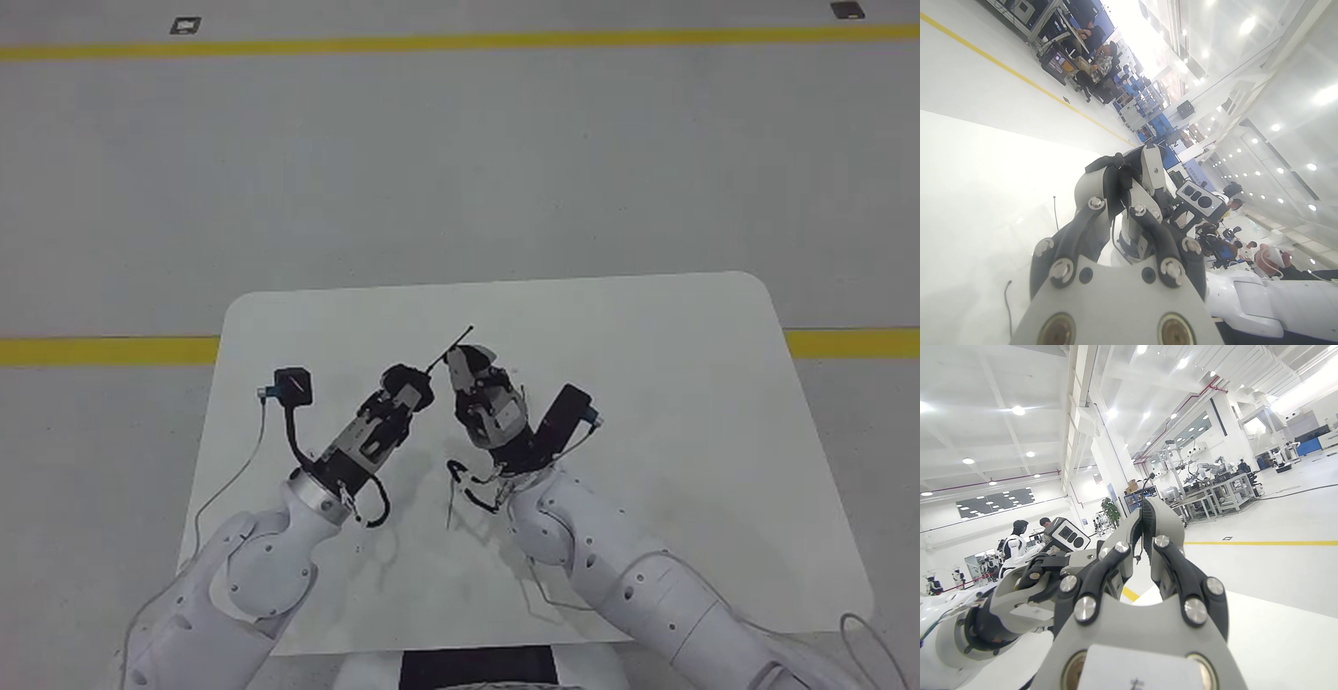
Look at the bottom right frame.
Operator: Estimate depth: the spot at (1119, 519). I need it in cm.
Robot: 638.9cm
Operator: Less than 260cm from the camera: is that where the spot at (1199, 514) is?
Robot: nope
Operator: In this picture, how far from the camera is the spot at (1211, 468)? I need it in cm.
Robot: 373.2cm
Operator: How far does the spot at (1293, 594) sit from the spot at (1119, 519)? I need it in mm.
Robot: 5717mm
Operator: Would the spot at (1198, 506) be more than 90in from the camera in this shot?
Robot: yep
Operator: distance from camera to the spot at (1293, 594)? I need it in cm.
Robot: 107.7cm
